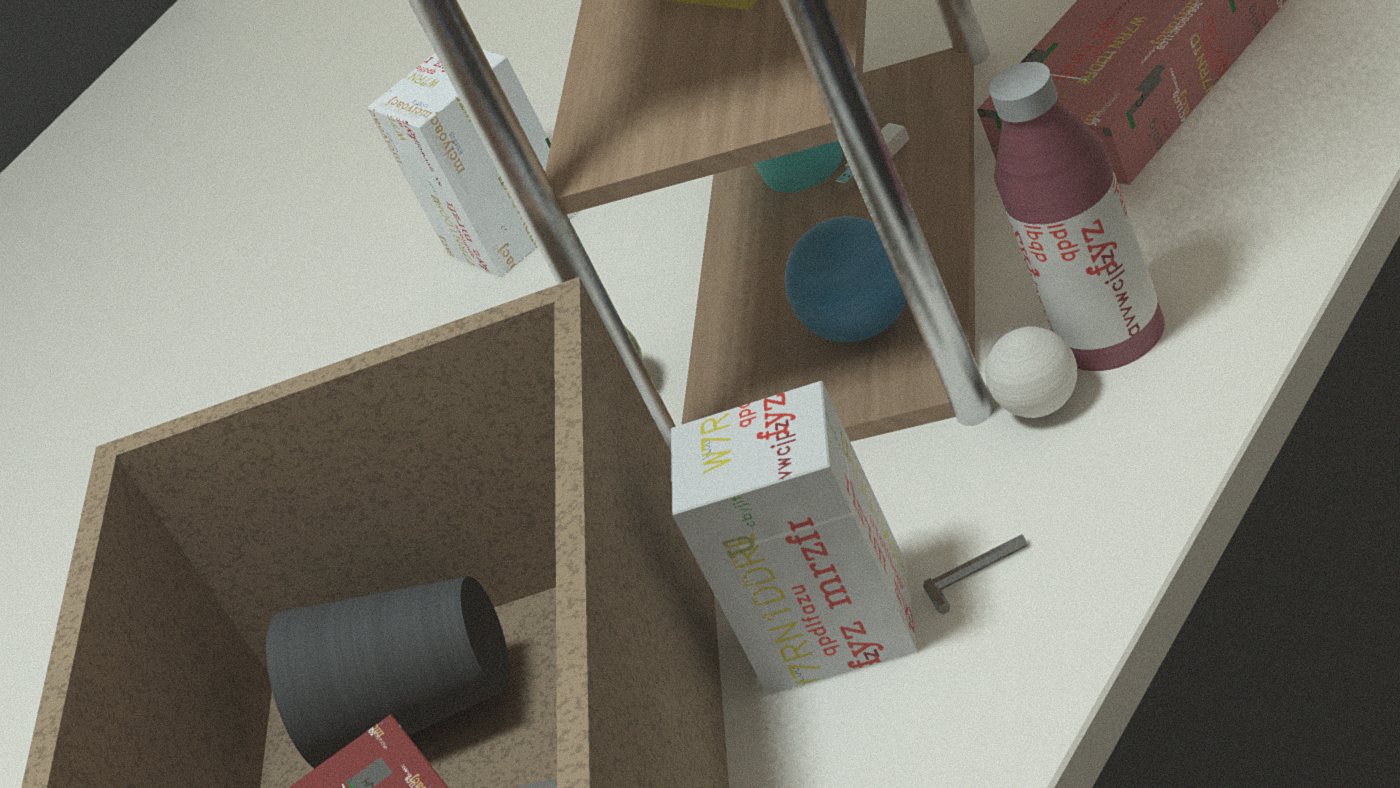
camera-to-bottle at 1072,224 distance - 123 centimetres
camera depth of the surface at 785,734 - 118 centimetres
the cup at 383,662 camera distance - 122 centimetres
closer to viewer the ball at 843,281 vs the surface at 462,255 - the ball at 843,281
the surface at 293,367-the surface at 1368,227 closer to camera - the surface at 1368,227
